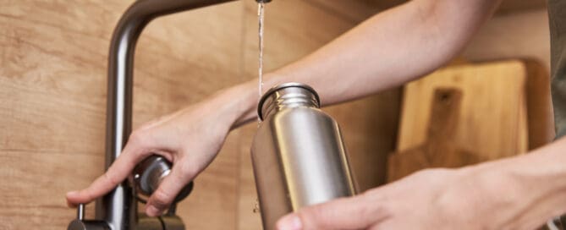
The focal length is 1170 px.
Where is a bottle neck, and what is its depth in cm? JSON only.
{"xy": [287, 99], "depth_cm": 95.3}
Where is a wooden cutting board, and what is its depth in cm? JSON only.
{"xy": [474, 117], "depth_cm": 204.0}
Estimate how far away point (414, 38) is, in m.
1.246
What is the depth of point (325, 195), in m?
0.888
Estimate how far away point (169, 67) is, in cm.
140.3
